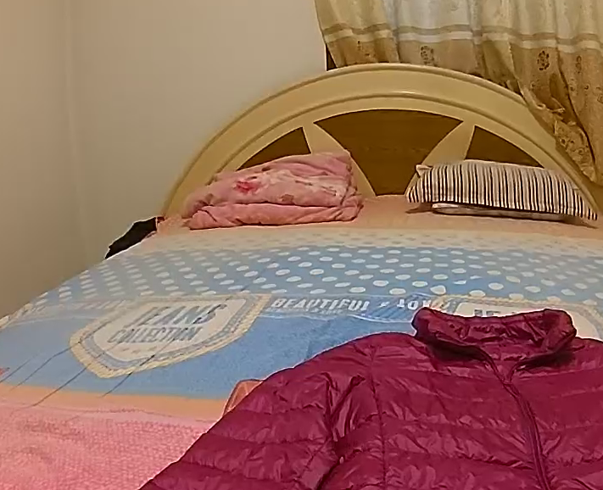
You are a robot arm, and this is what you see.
Input: Along the viewing direction, how far away is the point at <28, 220>?
Output: Approx. 203.8 centimetres.
Input: What is the range offset of the point at <482, 256> behind the point at <92, 351>?
Output: Approx. 37.8 centimetres.
Input: Camera-to-point at <14, 429> range?
Output: Approx. 54.7 centimetres.
Input: How far would I have to move to get from the point at <28, 220> to the point at <485, 148> in a straight line?
Output: Approx. 186.0 centimetres.
Input: distance camera the point at <485, 148>
Output: Approx. 188.5 centimetres.
Input: Looking at this photo, what's the depth of the point at <64, 458>?
Output: Approx. 48.6 centimetres.
Input: how far is the point at <92, 351> from the point at <64, 458> in real life
Output: Approx. 30.1 centimetres.
